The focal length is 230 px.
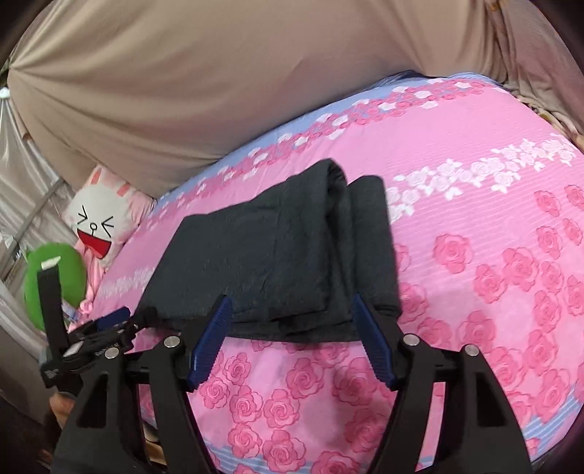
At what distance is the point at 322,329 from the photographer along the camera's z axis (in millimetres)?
149

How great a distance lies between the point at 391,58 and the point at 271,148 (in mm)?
369

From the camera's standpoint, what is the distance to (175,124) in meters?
0.49

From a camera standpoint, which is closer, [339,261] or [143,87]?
[339,261]

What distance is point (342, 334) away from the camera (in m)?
0.14

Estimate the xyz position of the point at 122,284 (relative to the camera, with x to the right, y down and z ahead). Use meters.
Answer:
(-0.443, 0.126, 0.462)

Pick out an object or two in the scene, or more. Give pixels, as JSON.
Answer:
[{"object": "green cushion", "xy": [58, 277]}, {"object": "folded pants", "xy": [277, 248]}]

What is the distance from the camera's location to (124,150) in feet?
1.85

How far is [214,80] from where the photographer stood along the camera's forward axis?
1.272 ft

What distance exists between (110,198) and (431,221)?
3.159 ft

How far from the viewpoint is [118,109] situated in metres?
0.42

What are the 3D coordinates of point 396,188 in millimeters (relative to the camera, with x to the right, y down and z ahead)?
(115, -53, 221)

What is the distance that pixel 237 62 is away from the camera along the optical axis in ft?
1.17

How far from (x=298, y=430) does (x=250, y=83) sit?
56.4 cm

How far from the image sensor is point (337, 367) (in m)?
0.14

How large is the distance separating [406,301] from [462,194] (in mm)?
124

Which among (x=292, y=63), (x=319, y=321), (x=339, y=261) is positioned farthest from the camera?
(x=292, y=63)

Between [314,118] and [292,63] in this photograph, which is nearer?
[292,63]
